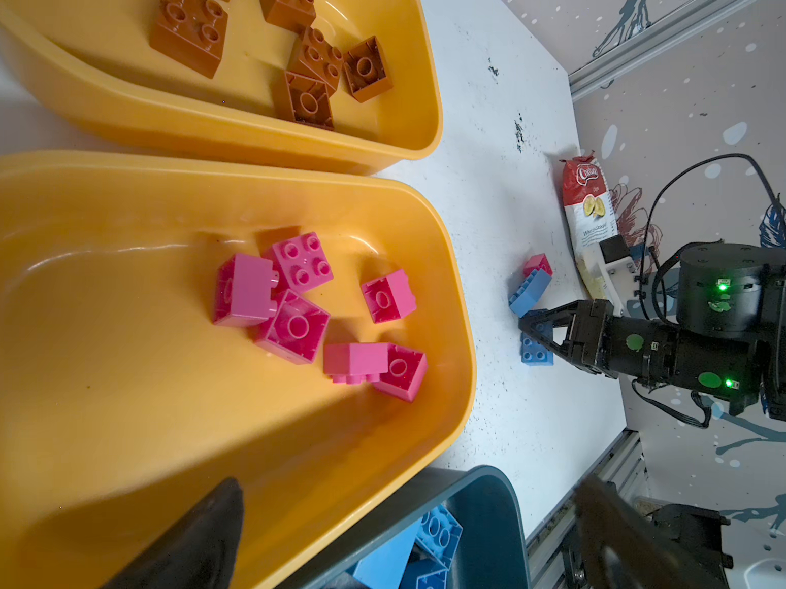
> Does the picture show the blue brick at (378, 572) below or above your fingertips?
below
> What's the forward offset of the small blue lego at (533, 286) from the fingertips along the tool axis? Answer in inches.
~12.8 inches
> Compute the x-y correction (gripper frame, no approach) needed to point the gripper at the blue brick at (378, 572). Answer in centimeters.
left: 1.8 centimeters, down: 14.1 centimeters
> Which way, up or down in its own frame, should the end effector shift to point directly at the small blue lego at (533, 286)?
down
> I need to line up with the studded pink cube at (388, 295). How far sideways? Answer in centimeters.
left: 1.4 centimeters
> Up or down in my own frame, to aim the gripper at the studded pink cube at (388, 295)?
down
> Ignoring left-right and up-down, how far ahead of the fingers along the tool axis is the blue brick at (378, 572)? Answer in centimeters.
~5.1 centimeters
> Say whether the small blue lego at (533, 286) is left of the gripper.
no
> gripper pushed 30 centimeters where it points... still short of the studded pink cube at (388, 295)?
no
